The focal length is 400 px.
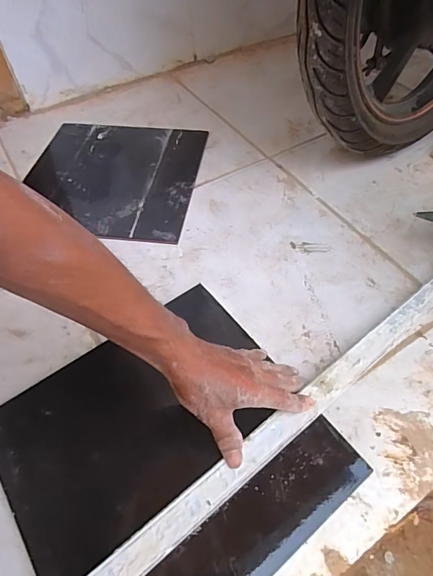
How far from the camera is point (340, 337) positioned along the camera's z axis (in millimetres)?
503

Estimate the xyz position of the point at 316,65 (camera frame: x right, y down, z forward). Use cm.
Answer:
(13.2, -29.3, 51.3)

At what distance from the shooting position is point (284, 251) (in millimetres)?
591

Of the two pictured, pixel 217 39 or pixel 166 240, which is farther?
pixel 217 39

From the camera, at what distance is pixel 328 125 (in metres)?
0.600

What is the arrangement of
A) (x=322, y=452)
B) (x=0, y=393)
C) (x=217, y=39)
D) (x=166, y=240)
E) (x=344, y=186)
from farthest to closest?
(x=217, y=39), (x=344, y=186), (x=166, y=240), (x=0, y=393), (x=322, y=452)

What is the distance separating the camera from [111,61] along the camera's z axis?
33.63 inches

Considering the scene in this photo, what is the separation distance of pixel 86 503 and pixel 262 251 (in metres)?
0.374

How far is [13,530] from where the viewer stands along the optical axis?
1.306 feet

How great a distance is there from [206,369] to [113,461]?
153mm

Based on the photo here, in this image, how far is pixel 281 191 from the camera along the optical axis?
0.672 m

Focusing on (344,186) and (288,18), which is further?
(288,18)

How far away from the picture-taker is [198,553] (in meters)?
0.374

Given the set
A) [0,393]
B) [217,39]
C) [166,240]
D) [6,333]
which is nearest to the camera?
[0,393]

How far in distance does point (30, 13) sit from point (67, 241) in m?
0.723

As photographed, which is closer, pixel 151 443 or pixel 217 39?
pixel 151 443

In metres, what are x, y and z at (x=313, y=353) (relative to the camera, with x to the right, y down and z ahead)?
(0.119, 0.078, 0.493)

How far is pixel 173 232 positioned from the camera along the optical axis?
2.015 ft

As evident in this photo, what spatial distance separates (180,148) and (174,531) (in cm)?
60.3

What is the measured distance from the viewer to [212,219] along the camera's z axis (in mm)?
633

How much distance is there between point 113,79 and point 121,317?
768 millimetres

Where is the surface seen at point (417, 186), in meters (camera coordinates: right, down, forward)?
(0.345, -0.175, 0.677)

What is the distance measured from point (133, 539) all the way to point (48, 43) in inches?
34.82
